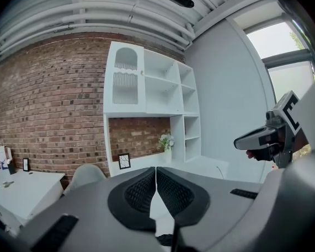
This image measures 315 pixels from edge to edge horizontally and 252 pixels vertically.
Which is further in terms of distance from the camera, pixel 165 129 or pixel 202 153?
pixel 202 153

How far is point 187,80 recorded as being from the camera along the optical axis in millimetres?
1033

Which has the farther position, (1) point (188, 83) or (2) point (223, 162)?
(1) point (188, 83)

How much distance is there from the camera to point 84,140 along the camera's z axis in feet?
2.022

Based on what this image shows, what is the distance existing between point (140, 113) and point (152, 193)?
600 mm

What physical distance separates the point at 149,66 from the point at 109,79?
1.986 ft

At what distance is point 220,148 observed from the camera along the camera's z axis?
38.83 inches

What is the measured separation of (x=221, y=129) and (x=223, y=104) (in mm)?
342

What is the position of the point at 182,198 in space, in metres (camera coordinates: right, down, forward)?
(0.024, 0.067, 0.061)

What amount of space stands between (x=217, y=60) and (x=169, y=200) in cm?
159.2

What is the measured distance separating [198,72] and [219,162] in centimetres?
136.5

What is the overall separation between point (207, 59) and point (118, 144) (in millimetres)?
1747

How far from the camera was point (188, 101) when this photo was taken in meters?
1.058

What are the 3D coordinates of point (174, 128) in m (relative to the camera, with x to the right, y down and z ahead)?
(0.193, 0.031, 0.934)

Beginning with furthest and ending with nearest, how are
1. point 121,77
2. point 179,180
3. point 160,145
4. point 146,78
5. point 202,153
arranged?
point 202,153 > point 160,145 > point 146,78 > point 121,77 > point 179,180

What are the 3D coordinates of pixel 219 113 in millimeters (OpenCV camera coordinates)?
(851, -176, 1006)

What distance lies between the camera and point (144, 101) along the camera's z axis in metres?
0.595

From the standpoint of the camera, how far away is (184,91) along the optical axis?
0.983m

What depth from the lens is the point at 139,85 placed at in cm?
58.2

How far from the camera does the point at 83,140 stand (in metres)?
0.611

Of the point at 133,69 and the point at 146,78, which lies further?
the point at 146,78

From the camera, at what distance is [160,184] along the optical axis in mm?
94

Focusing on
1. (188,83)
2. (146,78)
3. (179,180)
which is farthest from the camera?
(188,83)
